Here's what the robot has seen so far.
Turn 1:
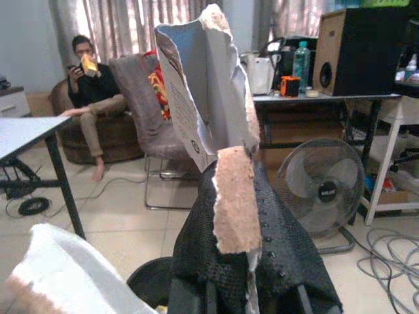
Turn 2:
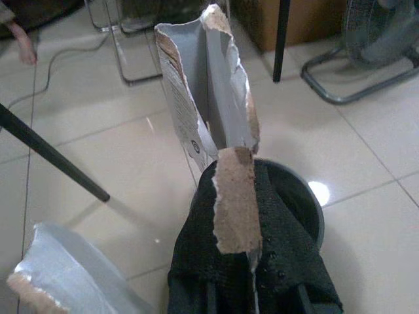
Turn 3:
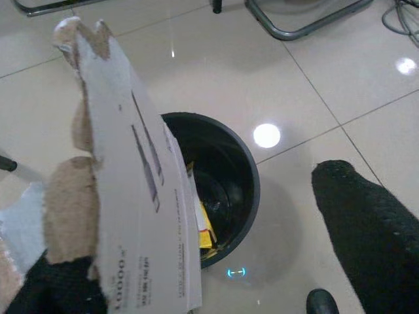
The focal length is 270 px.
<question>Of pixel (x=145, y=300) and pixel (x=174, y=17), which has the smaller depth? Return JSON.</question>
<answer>{"estimate": "pixel (x=145, y=300)"}</answer>
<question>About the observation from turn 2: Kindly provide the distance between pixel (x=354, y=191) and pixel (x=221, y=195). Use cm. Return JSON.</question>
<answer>{"estimate_cm": 82.5}</answer>
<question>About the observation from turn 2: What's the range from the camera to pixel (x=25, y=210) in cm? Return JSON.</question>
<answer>{"estimate_cm": 84.2}</answer>
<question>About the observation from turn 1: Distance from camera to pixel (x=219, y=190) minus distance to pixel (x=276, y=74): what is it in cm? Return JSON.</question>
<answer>{"estimate_cm": -115.1}</answer>
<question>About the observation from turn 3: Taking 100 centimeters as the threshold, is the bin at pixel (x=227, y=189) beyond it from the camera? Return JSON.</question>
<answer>{"estimate": false}</answer>
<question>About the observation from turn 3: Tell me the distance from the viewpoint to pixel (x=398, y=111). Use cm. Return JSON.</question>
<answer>{"estimate_cm": 74.7}</answer>
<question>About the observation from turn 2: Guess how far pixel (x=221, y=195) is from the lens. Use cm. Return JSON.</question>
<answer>{"estimate_cm": 6.3}</answer>
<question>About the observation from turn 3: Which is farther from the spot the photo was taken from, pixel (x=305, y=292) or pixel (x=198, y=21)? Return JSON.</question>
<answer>{"estimate": "pixel (x=198, y=21)"}</answer>
